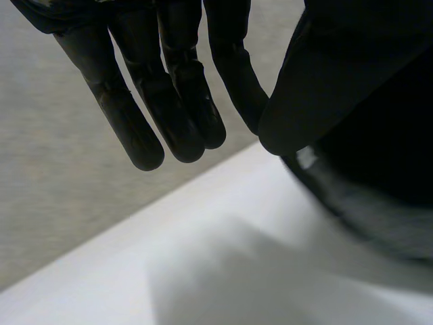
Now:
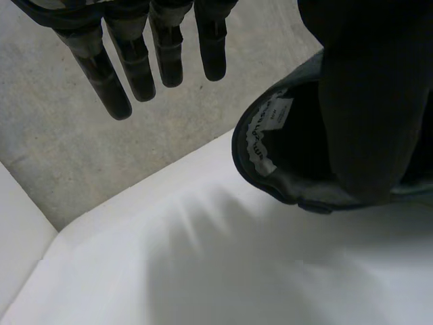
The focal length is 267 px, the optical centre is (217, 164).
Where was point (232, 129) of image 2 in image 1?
[143, 209]
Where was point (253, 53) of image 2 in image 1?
hidden
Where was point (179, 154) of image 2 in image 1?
[83, 239]
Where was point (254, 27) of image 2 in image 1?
hidden
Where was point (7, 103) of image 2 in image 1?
out of view
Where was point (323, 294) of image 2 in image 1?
out of view
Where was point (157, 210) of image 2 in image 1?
out of view
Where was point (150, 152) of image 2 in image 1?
[47, 239]
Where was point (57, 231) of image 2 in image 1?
out of view
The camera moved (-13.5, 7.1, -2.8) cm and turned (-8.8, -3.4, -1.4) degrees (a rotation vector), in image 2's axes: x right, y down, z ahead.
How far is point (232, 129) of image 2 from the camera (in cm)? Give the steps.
In image 1: (143, 209)
Lens distortion: small
Without the rotation = (143, 209) rotated by (8.8, 3.4, 1.4) degrees = (160, 166)
Disparity in x = 160 - 232 = -72 px
Pixels from centre = 160 - 217 = -57 px
Depth = (focal length * move right - pixels from centre * move ahead) / disparity = (267 * (-13.5) - (-57) * (-2.8)) / (-72) = (-3604.5 - 159.6) / (-72) = -3764.1 / (-72) = 52.3 cm
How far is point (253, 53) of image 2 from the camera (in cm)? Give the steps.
In image 1: hidden, so can't triangulate
Estimated depth ≈ 51.6 cm
